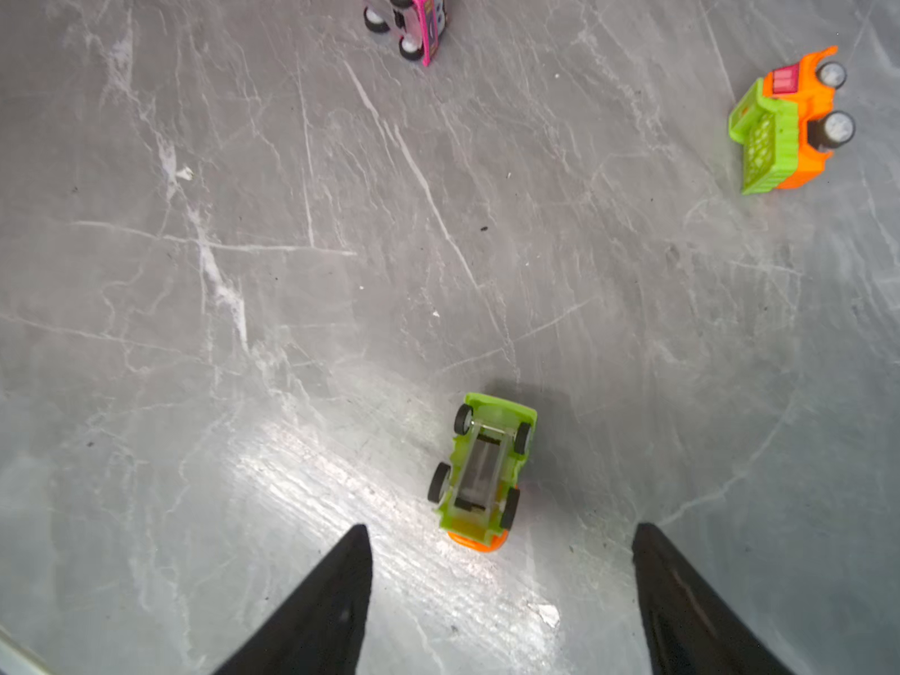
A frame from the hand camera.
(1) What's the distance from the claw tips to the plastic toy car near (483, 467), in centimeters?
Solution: roughly 4.3cm
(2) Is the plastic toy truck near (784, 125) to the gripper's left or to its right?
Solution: Should be right.
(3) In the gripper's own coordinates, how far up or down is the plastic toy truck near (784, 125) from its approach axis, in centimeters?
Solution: The gripper should go 8.6cm up.
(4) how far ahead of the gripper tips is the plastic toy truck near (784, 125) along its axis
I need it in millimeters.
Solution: 109mm or so.
